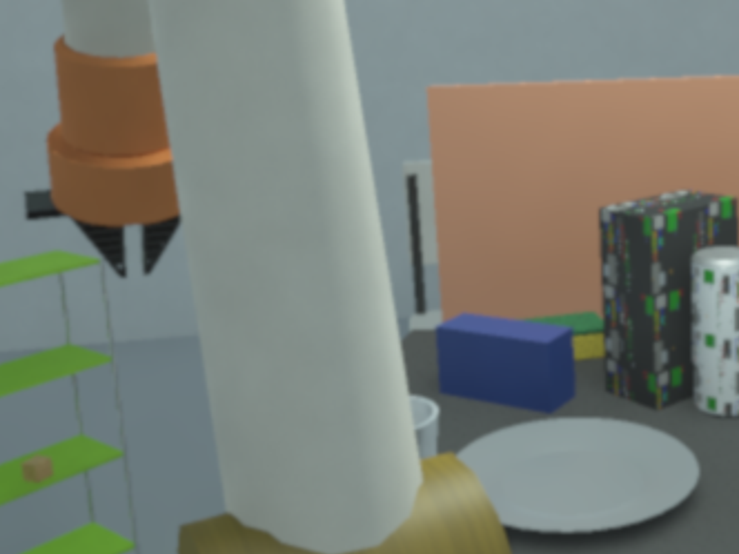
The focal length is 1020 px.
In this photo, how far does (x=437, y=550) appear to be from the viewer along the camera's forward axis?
0.265 m

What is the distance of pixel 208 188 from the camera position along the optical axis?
0.265 m

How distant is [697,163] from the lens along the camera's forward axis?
111.3 cm

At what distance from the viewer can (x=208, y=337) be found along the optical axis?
27.3 centimetres

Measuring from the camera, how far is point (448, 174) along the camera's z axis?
1.224m

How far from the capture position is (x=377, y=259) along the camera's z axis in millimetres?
275

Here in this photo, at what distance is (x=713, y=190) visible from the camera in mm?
1115
